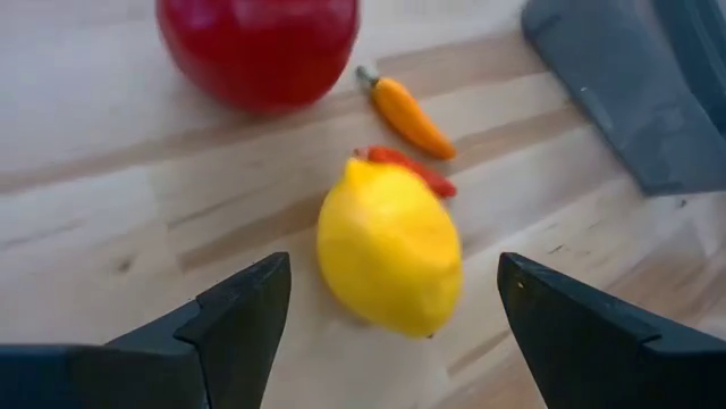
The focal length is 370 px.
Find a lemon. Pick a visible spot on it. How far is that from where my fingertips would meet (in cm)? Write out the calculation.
Where the fingertips would meet: at (399, 272), depth ≈ 11.0 cm
Lemon: at (388, 251), depth ≈ 12.0 cm
Ahead = object depth − fingertip depth = 12.0 − 11.0 = 1.0 cm
Right of the fingertips ≈ -0.3 cm
Down from the fingertips ≈ -0.5 cm
Straight-line distance = √(ahead² + right² + down²) = √(1.0² + (-0.3)² + (-0.5)²) = 1.2 cm
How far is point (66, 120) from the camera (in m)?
0.128
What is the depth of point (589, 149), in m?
0.255
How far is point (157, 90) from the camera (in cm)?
14.2
